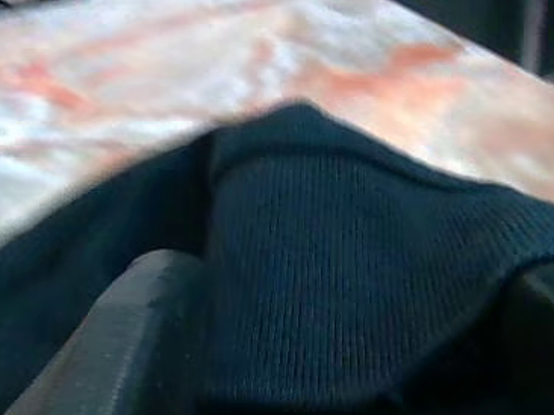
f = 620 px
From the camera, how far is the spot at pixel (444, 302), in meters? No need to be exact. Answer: 0.09m
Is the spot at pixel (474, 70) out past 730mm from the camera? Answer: no
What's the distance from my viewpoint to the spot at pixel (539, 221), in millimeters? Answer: 92mm
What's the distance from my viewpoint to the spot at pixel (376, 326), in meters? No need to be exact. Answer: 0.10m
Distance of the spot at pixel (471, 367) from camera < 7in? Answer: yes
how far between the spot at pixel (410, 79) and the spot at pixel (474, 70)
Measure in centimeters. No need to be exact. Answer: 5cm
